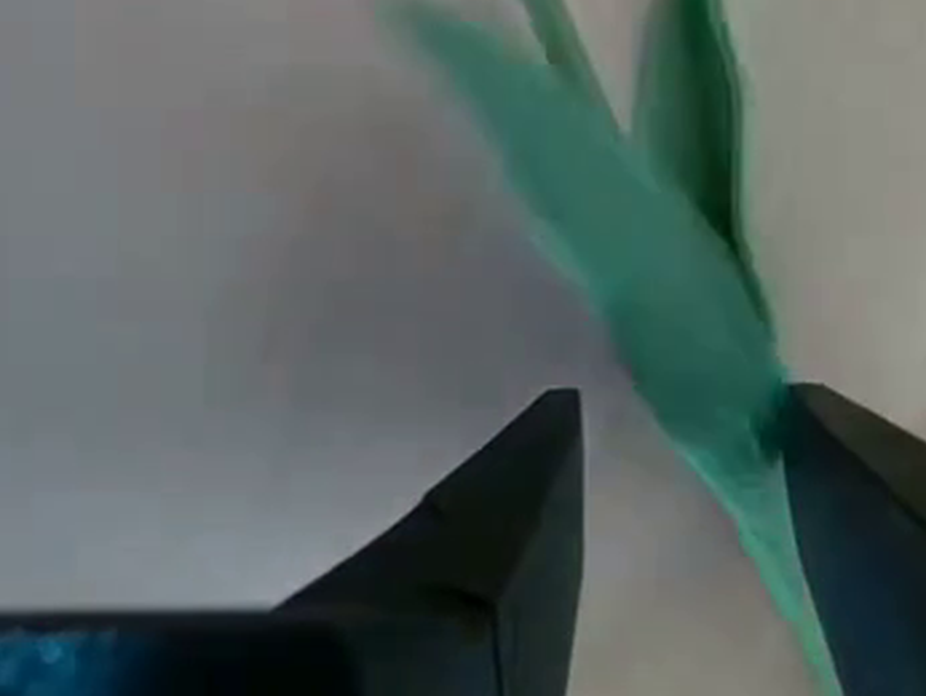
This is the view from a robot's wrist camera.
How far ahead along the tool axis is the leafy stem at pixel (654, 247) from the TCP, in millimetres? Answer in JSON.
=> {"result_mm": 13}
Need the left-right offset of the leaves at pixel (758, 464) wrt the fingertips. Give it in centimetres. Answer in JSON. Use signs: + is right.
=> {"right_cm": 1.3}
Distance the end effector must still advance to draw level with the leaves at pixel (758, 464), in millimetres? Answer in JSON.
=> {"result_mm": 6}
